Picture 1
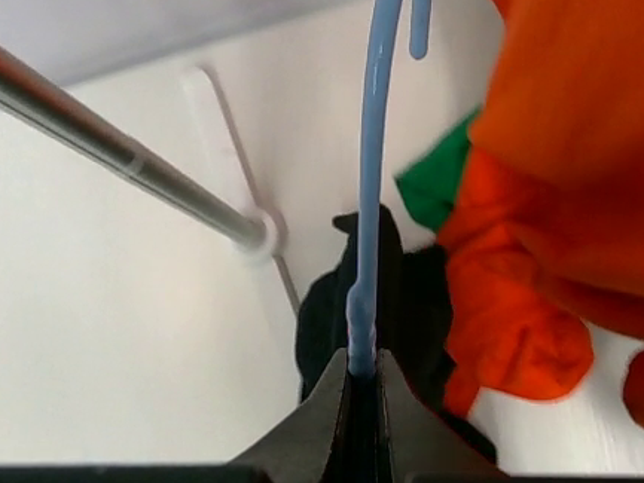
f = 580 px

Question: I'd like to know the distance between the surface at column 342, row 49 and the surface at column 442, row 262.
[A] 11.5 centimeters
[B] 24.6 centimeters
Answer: [B] 24.6 centimeters

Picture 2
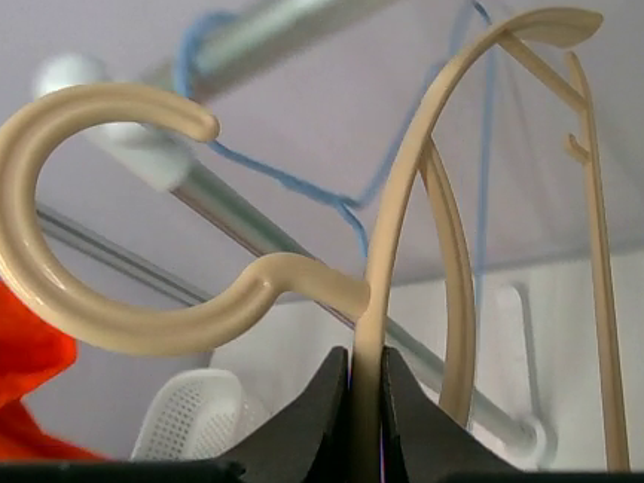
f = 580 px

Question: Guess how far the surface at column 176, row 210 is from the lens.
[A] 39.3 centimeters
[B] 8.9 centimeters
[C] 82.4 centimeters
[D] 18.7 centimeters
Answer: [C] 82.4 centimeters

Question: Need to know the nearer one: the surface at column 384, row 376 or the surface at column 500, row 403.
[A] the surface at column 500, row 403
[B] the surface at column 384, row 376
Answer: [B] the surface at column 384, row 376

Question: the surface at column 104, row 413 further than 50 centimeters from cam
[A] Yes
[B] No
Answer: [A] Yes

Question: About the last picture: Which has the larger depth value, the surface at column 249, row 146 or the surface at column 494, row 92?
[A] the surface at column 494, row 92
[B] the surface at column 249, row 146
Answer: [B] the surface at column 249, row 146

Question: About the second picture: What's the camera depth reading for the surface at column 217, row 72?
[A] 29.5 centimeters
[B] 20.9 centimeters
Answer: [B] 20.9 centimeters

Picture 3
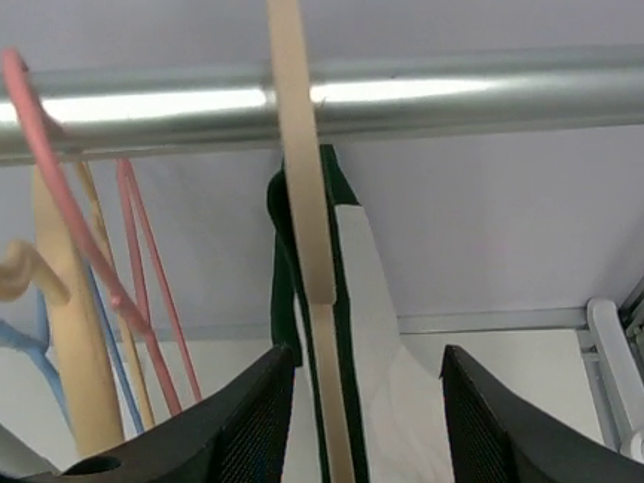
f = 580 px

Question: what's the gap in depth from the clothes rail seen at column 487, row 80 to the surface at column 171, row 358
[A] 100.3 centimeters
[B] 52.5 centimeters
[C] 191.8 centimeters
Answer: [B] 52.5 centimeters

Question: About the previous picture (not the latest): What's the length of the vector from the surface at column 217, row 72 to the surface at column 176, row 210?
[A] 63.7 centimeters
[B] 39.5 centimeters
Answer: [A] 63.7 centimeters

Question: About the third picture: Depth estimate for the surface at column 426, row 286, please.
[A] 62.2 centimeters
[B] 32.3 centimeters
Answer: [A] 62.2 centimeters

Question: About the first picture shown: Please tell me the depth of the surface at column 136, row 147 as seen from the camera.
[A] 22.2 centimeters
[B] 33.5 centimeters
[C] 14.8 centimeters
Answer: [B] 33.5 centimeters

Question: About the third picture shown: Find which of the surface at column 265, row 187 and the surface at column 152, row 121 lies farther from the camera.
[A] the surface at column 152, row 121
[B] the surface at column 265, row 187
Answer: [B] the surface at column 265, row 187

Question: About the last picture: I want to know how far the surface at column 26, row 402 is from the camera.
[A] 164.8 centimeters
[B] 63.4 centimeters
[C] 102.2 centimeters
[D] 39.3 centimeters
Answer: [B] 63.4 centimeters

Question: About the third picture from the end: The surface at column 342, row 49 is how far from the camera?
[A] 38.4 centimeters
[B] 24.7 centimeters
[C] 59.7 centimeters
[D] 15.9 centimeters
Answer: [C] 59.7 centimeters

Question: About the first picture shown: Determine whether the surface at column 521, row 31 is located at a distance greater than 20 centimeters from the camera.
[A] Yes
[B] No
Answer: [A] Yes

